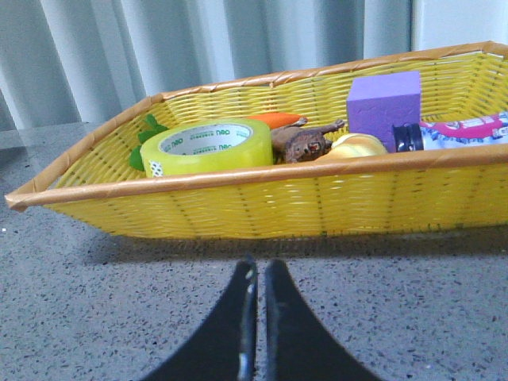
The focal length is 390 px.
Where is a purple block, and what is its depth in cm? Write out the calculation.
Position in the image: (383, 102)
Endpoints: (348, 111), (420, 111)
Apparent span = 420 - 348 = 72 px
True span ≈ 5.9 cm
Distance = focal length · true span / apparent span = 390 · 5.9 / 72 = 32.0 cm
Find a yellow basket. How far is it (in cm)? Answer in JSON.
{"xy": [422, 190], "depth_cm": 21.8}
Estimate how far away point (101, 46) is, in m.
0.67
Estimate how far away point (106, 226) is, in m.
0.28
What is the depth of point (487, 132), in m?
0.26
